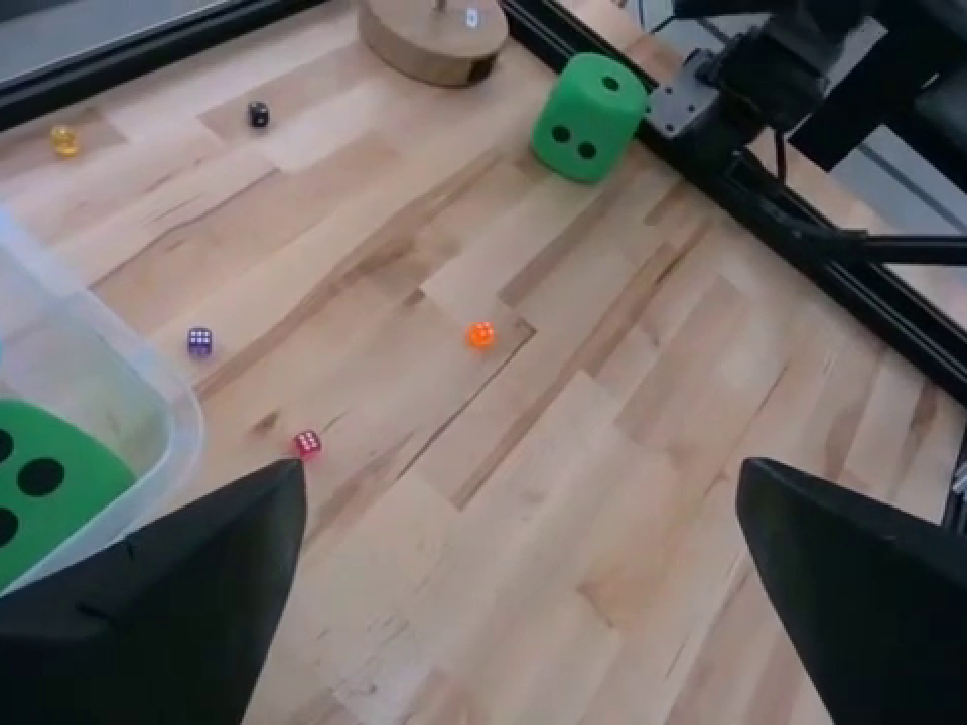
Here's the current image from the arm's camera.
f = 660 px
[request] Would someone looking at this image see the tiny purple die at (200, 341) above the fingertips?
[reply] Yes.
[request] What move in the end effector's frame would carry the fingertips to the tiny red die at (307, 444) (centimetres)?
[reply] The hand-frame displacement from the fingertips to the tiny red die at (307, 444) is 11.0 cm to the left, 12.7 cm down and 26.7 cm forward.
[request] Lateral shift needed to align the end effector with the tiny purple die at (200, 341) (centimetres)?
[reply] Maybe 17.6 cm to the left.
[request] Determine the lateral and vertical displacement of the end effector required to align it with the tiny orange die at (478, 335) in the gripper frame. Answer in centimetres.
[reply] Shift 0.3 cm to the left and 8.6 cm down.
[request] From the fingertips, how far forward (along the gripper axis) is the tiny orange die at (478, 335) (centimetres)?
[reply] About 36.5 cm.
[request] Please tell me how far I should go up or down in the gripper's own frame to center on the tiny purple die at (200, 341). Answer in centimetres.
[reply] It's 6.6 cm down in the gripper's frame.
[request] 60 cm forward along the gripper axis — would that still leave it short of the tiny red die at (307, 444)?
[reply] no
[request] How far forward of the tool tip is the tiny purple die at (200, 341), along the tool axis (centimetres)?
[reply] Close to 28.7 cm.
